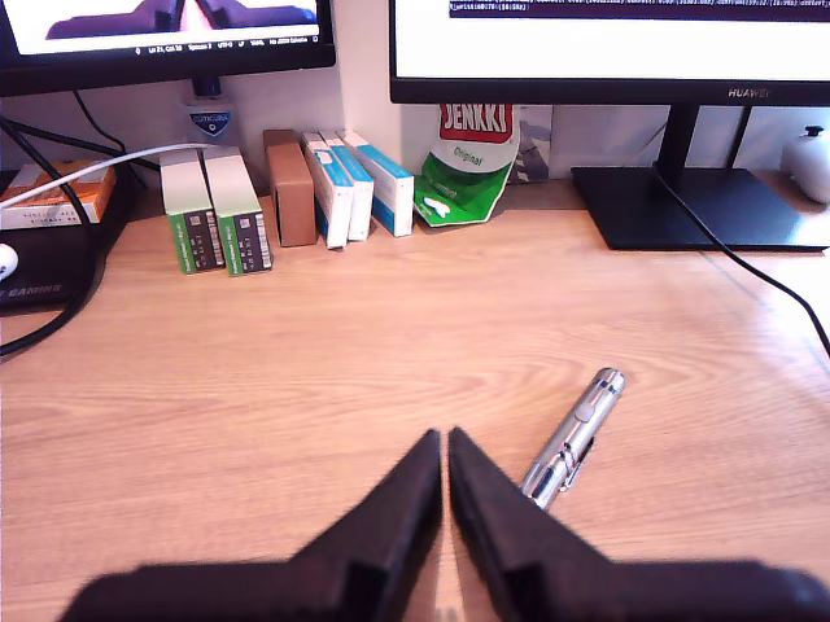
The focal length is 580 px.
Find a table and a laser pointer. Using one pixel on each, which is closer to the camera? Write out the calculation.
Table: pixel (324, 363), depth ≈ 35.7 cm
Laser pointer: pixel (573, 434), depth ≈ 29.5 cm
Depths: 29.5 < 35.7
Closer to the camera: laser pointer
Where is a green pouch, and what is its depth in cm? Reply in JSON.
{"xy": [468, 161], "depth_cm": 56.2}
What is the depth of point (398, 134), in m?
0.60
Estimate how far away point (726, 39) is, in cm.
43.8
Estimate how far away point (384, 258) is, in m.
0.47
